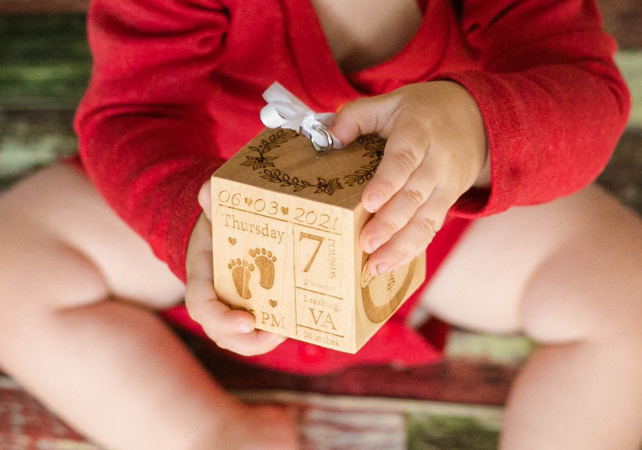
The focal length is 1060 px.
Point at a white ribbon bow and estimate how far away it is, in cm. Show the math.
Position in the image: (297, 118)
Edge pixels: (263, 96), (341, 145)
Apparent size = √((341 - 263)² + (145 - 96)²) = 92 px
Real size ≈ 3.1 cm
Distance from the camera = focal length · real size / apparent size = 1060 · 3.1 / 92 = 35.7 cm
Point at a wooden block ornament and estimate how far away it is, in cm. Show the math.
Position in the image: (304, 239)
Edge pixels: (255, 138), (353, 351)
Apparent size = √((353 - 255)² + (351 - 138)²) = 234 px
Real size ≈ 7.6 cm
Distance from the camera = focal length · real size / apparent size = 1060 · 7.6 / 234 = 34.4 cm
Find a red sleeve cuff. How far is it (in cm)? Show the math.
Position in the image: (497, 142)
Edge pixels: (489, 74), (496, 213)
Apparent size = √((496 - 489)² + (213 - 74)²) = 139 px
Real size ≈ 4.8 cm
Distance from the camera = focal length · real size / apparent size = 1060 · 4.8 / 139 = 36.6 cm
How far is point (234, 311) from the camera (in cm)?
35.9
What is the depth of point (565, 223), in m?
0.443
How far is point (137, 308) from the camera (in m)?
0.468
